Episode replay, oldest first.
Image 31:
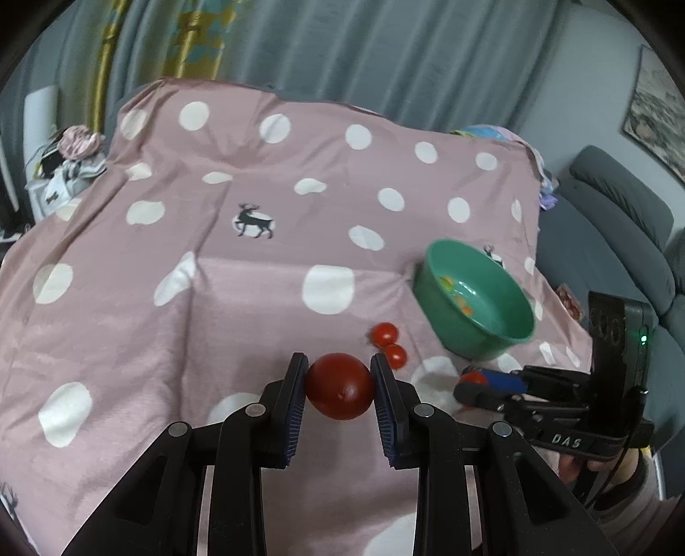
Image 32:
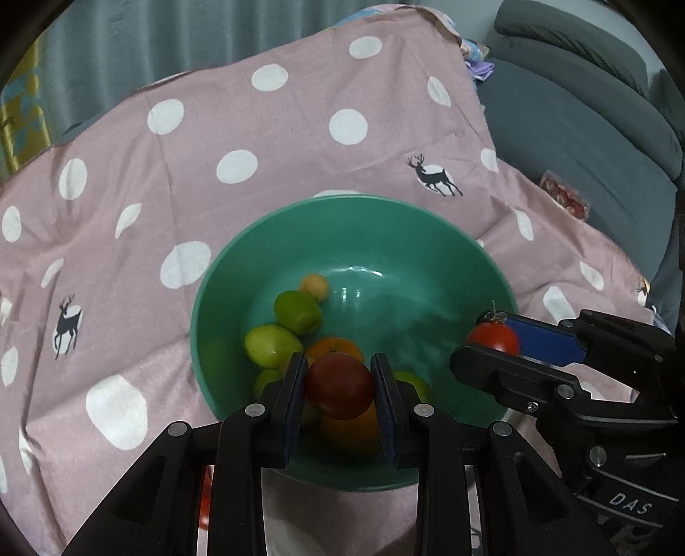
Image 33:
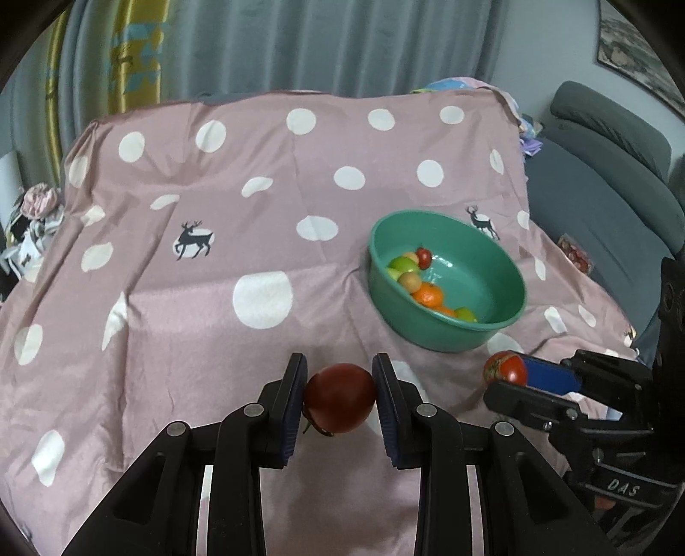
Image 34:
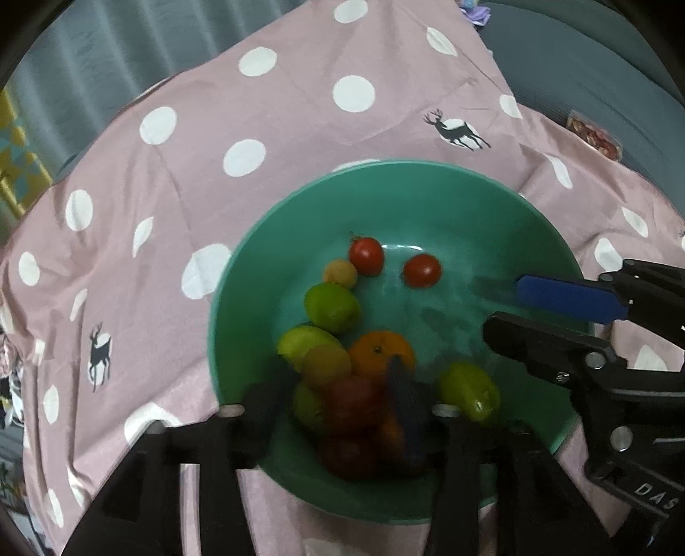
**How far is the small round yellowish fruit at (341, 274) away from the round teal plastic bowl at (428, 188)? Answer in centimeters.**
9.1

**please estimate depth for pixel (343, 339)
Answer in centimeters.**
18.6

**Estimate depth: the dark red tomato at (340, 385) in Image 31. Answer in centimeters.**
10.0

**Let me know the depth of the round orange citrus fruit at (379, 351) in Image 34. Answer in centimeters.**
14.5

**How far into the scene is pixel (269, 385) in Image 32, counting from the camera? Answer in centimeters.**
9.6

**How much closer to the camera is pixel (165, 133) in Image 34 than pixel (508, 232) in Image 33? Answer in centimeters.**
24.6

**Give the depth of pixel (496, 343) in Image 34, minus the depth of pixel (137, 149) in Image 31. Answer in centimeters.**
-28.5

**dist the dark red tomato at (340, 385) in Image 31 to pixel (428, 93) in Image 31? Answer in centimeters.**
124.3

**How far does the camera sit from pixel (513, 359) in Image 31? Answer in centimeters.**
36.3

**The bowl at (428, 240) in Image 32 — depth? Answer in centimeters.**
21.0

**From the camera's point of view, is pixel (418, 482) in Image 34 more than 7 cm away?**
Yep.

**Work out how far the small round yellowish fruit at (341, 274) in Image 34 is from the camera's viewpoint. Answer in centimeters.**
19.5

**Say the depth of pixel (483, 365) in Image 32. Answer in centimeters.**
8.5

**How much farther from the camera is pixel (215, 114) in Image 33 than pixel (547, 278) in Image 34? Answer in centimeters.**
32.9

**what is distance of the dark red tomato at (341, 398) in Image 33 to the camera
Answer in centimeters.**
9.9

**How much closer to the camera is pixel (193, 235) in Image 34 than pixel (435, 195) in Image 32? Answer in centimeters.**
8.8

